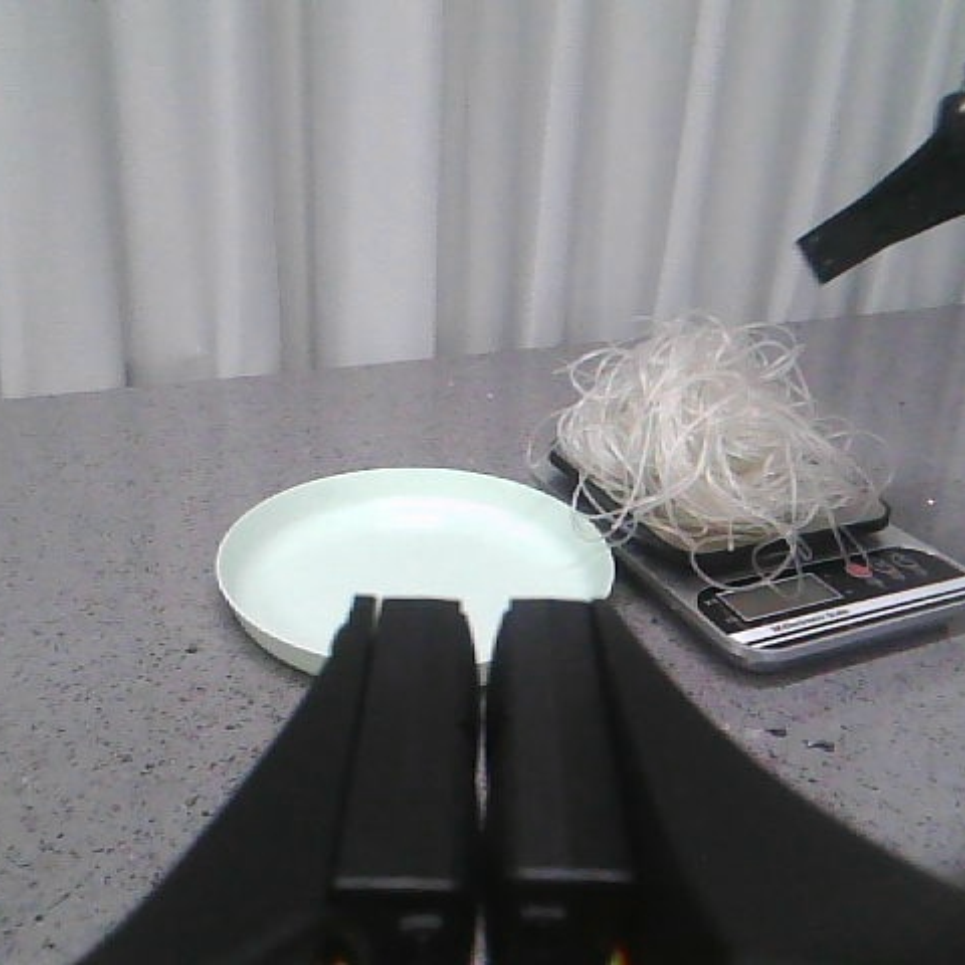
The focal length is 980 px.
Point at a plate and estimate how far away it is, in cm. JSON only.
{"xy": [479, 541], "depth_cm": 51.1}
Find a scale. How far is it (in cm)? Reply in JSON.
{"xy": [855, 602], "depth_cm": 44.2}
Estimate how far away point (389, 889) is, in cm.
7.1
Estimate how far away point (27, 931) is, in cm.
28.8
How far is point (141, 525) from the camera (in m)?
0.52
